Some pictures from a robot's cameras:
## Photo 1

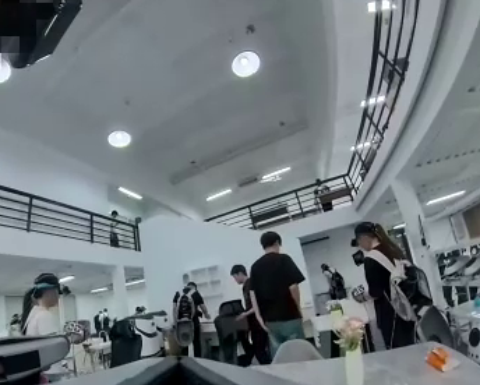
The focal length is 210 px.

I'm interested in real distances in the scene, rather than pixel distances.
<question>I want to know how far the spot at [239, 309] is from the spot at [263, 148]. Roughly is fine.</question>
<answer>642 cm</answer>
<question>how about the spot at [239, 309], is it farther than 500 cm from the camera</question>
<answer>No</answer>
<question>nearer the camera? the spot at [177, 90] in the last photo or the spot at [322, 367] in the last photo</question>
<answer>The spot at [322, 367] in the last photo</answer>
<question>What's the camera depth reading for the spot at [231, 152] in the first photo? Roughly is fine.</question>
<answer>764 cm</answer>
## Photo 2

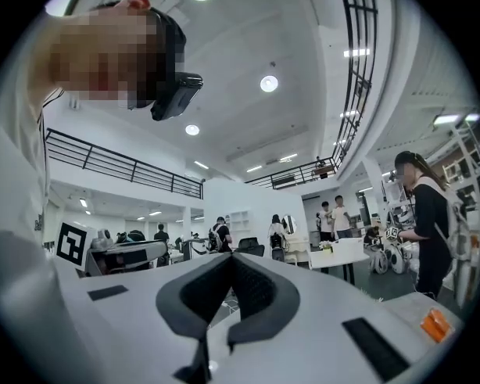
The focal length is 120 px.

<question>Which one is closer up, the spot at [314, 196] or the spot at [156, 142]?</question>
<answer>The spot at [156, 142]</answer>
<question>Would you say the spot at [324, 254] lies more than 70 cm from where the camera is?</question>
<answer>Yes</answer>
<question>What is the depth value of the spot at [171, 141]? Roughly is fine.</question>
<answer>492 cm</answer>
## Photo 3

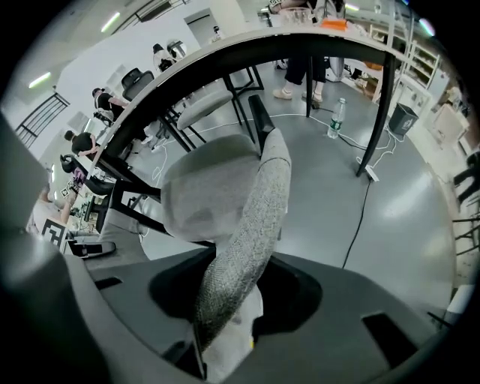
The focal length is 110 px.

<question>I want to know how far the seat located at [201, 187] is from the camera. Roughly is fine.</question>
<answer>36 cm</answer>
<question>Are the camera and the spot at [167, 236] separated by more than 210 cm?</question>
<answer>No</answer>
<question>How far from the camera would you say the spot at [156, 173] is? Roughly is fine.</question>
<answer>135 cm</answer>
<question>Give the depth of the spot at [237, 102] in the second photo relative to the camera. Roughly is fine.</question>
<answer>414 cm</answer>
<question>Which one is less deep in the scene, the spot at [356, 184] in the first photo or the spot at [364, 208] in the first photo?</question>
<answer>The spot at [364, 208] in the first photo</answer>
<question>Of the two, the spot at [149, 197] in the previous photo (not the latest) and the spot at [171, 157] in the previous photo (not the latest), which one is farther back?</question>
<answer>The spot at [171, 157] in the previous photo (not the latest)</answer>
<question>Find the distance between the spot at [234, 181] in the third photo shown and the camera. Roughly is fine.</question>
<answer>33 cm</answer>
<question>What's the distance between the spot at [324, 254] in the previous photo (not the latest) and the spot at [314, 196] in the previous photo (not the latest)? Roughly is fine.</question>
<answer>458 cm</answer>
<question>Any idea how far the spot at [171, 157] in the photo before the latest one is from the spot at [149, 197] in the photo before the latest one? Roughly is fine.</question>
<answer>231 cm</answer>
